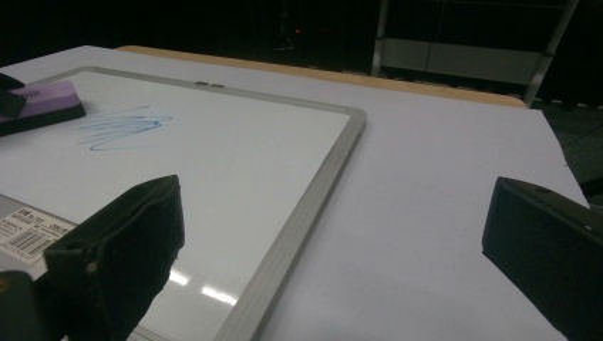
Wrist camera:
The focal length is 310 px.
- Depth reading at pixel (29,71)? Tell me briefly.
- It's roughly 49.3 cm from the lens.
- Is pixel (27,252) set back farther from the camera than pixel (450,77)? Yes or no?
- no
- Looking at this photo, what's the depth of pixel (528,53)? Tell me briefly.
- About 141.1 cm.
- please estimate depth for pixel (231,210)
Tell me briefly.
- Close to 22.4 cm.
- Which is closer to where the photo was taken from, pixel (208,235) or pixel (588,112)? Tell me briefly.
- Going with pixel (208,235).
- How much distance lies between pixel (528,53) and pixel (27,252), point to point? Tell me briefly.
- Somewhere around 182.1 cm.
